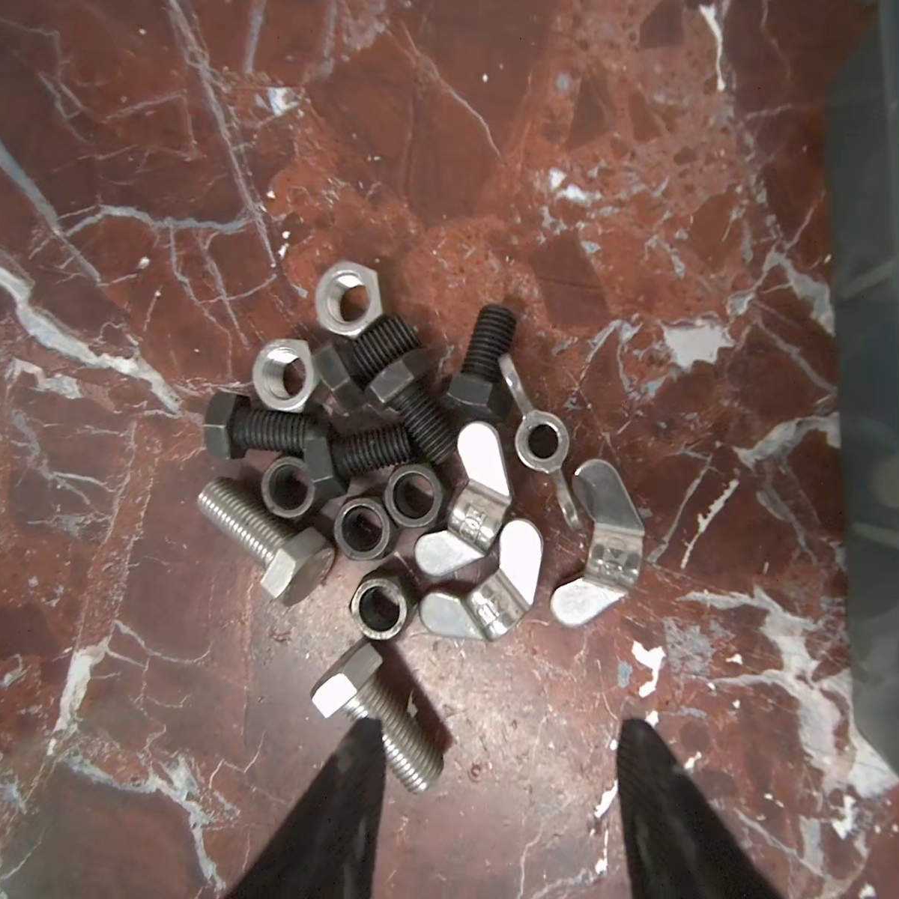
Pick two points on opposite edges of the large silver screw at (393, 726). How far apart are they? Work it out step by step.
Actual span: about 5.2 cm
Endpoints: (332, 666), (440, 773)
Span in the image = sqrt((440 - 332)^2 + (773 - 666)^2) = 152 px
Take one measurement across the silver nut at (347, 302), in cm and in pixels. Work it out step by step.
Actual span: about 2.5 cm
Endpoints: (340, 261), (354, 336)
Span in the image = sqrt((354 - 340)^2 + (336 - 261)^2) = 76 px
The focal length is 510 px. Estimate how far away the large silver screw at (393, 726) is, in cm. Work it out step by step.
Distance = focal length * actual span / span in the image = 510 * 5.2 / 152 = 17.4 cm
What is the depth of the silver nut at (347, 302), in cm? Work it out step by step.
Distance = focal length * actual span / span in the image = 510 * 2.5 / 76 = 16.8 cm
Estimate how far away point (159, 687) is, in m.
0.202
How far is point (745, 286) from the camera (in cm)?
16.6
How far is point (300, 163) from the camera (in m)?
0.189
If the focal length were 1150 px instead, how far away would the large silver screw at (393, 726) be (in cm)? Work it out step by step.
Distance = focal length * actual span / span in the image = 1150 * 5.2 / 152 = 39.3 cm
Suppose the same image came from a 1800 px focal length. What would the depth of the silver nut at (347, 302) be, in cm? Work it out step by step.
Distance = focal length * actual span / span in the image = 1800 * 2.5 / 76 = 59.2 cm
